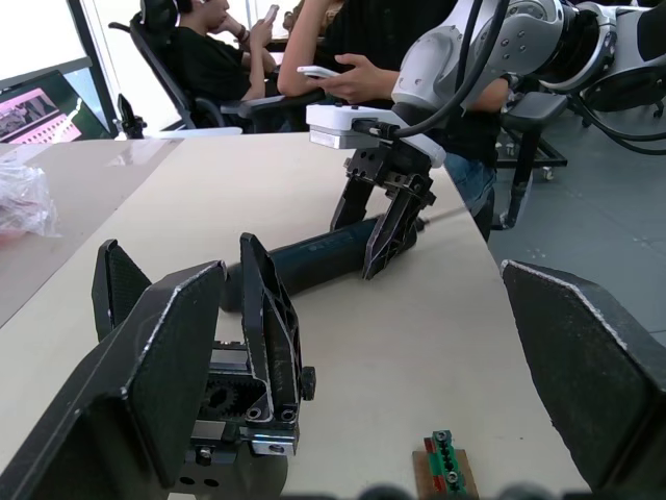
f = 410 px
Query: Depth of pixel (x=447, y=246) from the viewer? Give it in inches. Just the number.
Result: 14.6
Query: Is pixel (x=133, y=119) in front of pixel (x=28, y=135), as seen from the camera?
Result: No.
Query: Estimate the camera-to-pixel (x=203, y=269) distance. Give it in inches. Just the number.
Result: 3.4
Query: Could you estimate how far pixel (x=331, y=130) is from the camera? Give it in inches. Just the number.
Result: 11.1
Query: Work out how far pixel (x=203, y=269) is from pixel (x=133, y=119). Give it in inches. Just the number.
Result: 48.1
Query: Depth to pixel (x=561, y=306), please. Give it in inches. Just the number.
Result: 3.0
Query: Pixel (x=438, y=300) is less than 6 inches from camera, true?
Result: No.
